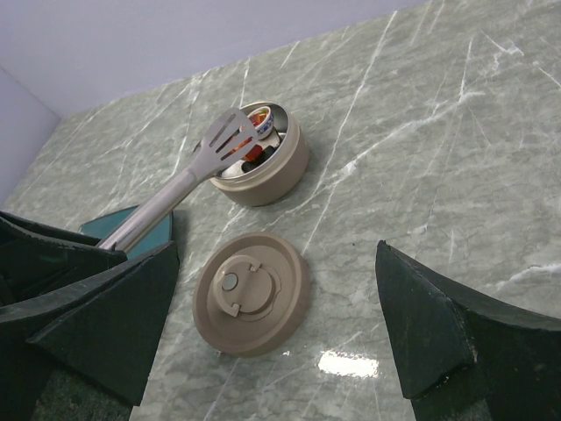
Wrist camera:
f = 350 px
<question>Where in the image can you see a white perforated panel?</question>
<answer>I don't see the white perforated panel anywhere in the frame.</answer>
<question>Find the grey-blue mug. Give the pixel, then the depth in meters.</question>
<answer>I don't see any grey-blue mug in this image.</answer>
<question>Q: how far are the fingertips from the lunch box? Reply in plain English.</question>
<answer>My estimate: 0.203 metres.</answer>
